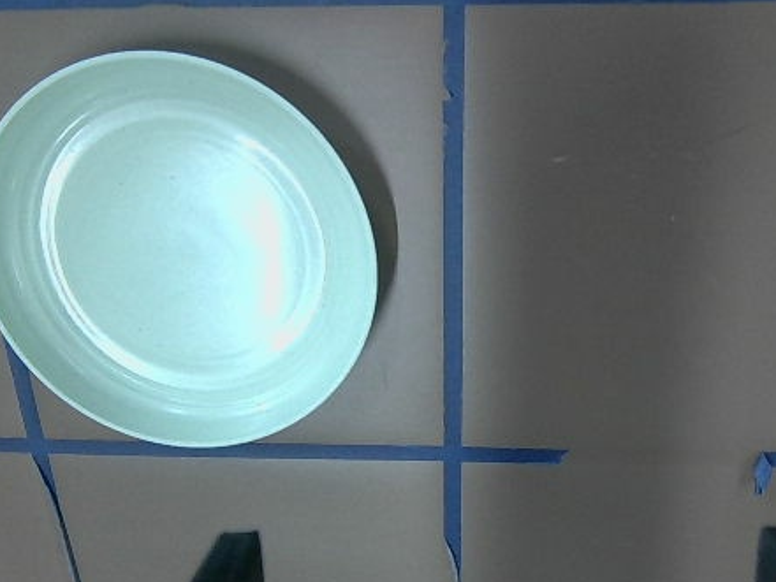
remaining stroke from the jaw tips to the plate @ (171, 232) (mm):
260
Camera frame vertical offset sign from the tool axis for the plate:
up
required lateral move for the plate:
left
